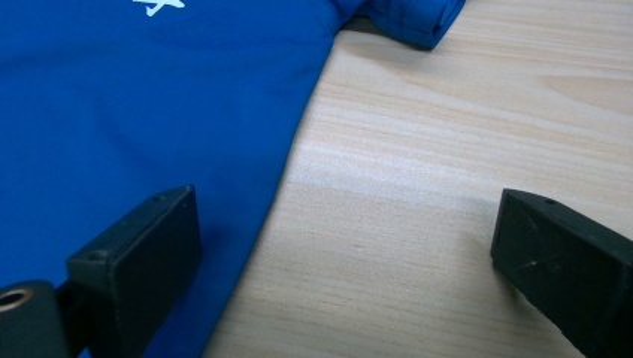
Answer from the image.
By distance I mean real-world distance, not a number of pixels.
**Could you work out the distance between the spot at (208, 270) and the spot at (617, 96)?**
0.179 metres.

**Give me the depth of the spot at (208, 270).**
0.101 metres.

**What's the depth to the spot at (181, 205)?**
0.077 metres.

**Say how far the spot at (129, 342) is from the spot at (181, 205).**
0.030 metres.

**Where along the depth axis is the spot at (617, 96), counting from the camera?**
0.139 metres.

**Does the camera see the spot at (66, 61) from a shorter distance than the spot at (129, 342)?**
No.

